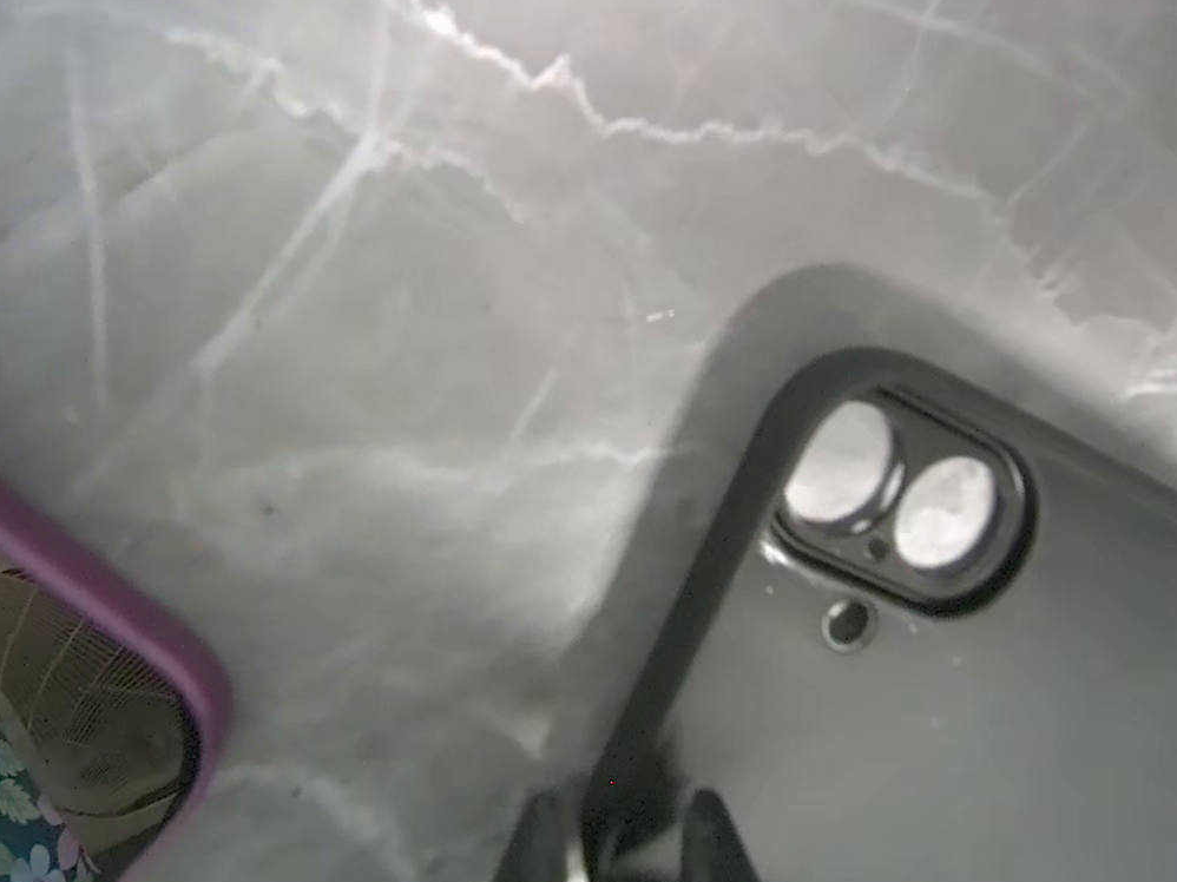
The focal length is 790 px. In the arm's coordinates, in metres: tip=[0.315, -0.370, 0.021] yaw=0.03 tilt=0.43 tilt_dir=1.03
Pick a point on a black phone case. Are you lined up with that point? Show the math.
Black phone case: pixel (1087, 810)
Going straight down, the gripper lands at: (613, 810)
Offset right in the picture ~ 0.075 m
Offset up in the picture ~ -0.012 m
Picture right, in the arm's axes = (cos(yaw), sin(yaw)) = (cos(0.03), sin(0.03)) = (1.000, 0.030)
Picture up, in the arm's axes = (-sin(yaw), cos(yaw)) = (-0.030, 1.000)
Move = offset right * picture right + offset up * picture up = 0.075 * (1.000, 0.030) + (-0.012) * (-0.030, 1.000) = (0.075, -0.010) m
Goal = tip + move = (0.315, -0.370) + (0.075, -0.010) = (0.390, -0.380) m
Length of the move = sqrt(0.075**2 + (-0.010)**2) = 0.076 m
Lined up (within 0.02 m)? 0.076 >= 0.02, so no
